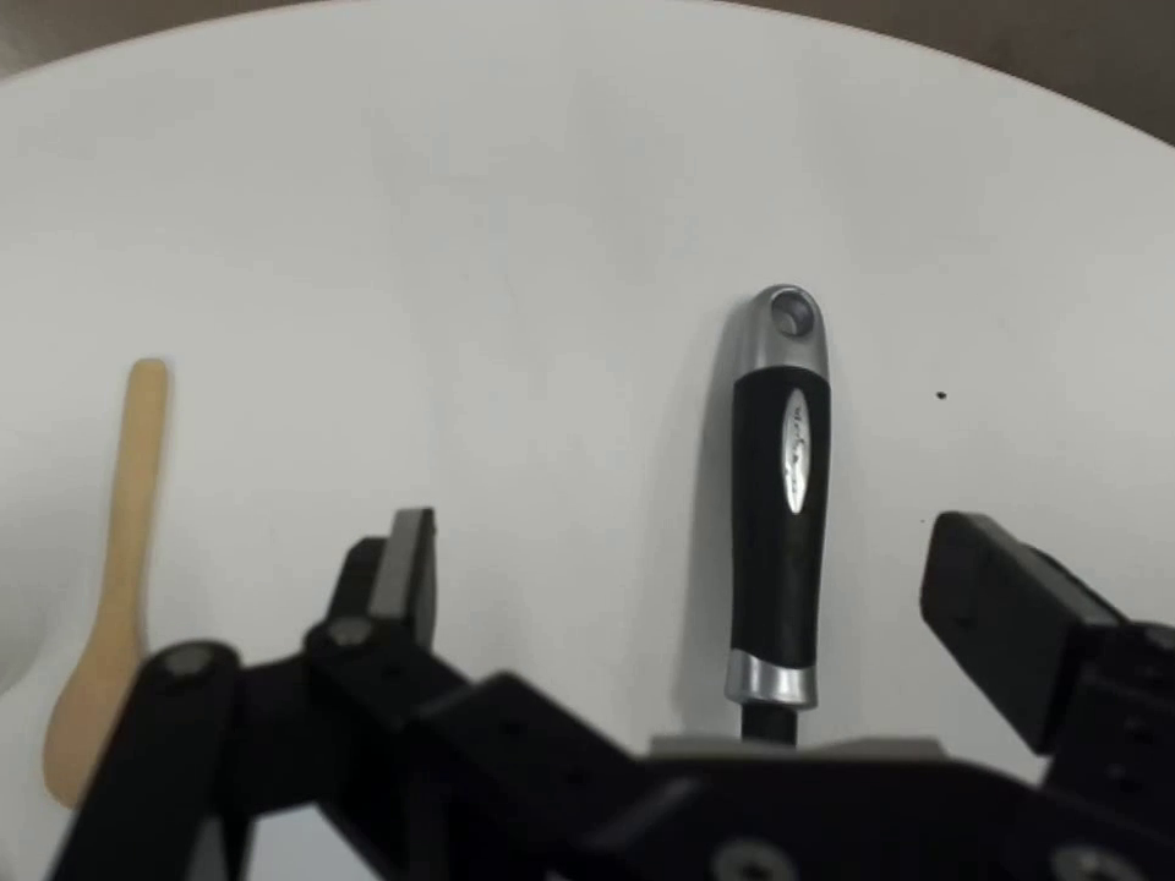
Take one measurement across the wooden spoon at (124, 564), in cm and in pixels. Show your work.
Actual span ≈ 12.8 cm
Edges: (69, 807), (168, 378)
Span in pixels = √((168 - 69)² + (807 - 378)²) = 440 px
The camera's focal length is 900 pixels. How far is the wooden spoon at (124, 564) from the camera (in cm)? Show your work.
Distance = focal length × actual span / span in pixels = 900 × 12.8 / 440 = 26.2 cm
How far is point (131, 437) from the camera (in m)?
0.28
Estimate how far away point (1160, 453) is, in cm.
30.6
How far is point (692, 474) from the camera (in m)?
0.29
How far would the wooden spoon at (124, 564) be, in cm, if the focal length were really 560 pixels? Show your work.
Distance = focal length × actual span / span in pixels = 560 × 12.8 / 440 = 16.3 cm
